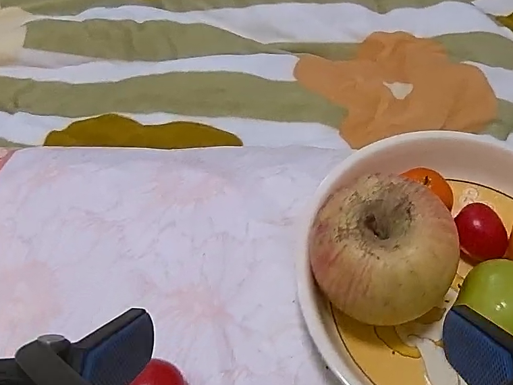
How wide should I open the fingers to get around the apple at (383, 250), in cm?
About 7.0 centimeters.
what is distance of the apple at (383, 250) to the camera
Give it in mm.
222 millimeters or so.
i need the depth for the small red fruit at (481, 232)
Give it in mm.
About 276 millimeters from the camera.
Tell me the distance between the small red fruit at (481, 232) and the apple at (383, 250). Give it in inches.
About 3.4 inches.
